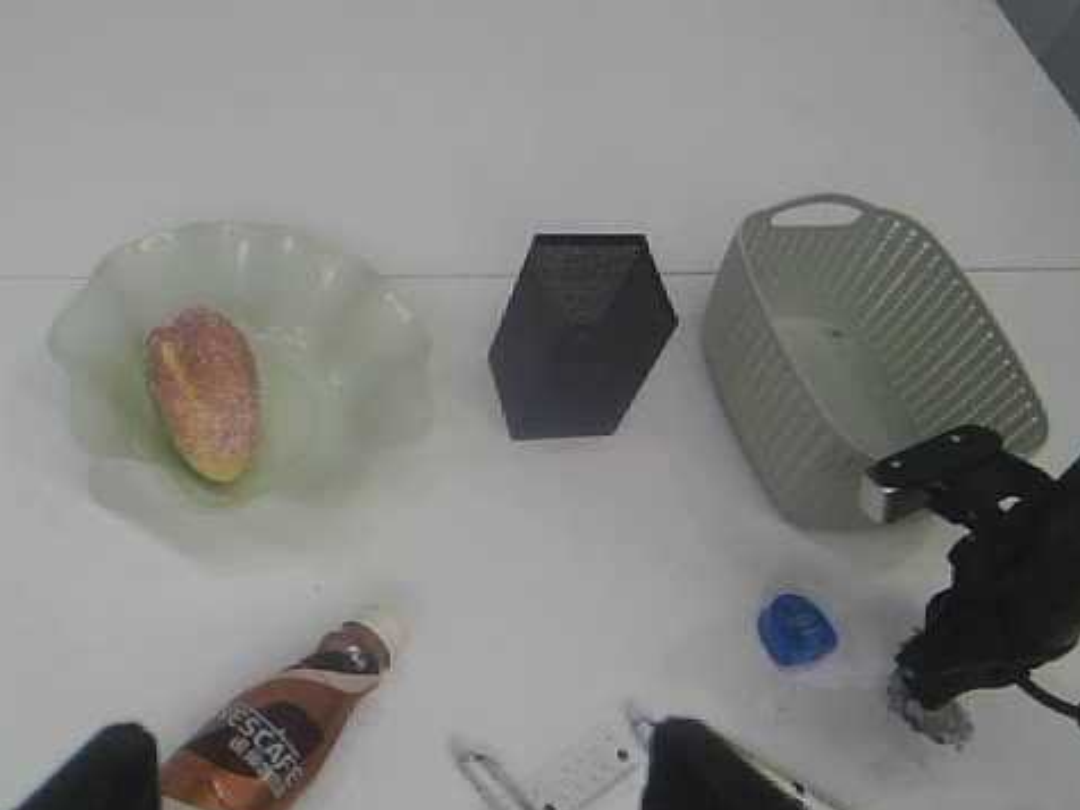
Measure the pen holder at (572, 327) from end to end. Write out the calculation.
Real span ≈ 12.4 cm
Opposite edges: (581, 234), (581, 434)
Span in the image = 434 − 234 = 200 px
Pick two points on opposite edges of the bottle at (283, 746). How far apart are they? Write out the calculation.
Real span ≈ 5.1 cm
Opposite edges: (232, 700), (313, 773)
Span in the image = √((313 − 232)² + (773 − 700)²) = 109 px
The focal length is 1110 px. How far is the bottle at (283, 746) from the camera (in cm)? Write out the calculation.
Distance = focal length × real span ÷ span in the image = 1110 × 5.1 ÷ 109 = 51.9 cm
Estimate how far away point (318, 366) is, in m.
0.707
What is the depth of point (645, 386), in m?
0.751
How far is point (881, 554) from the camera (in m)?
0.707
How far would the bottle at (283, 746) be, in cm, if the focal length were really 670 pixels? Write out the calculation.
Distance = focal length × real span ÷ span in the image = 670 × 5.1 ÷ 109 = 31.3 cm
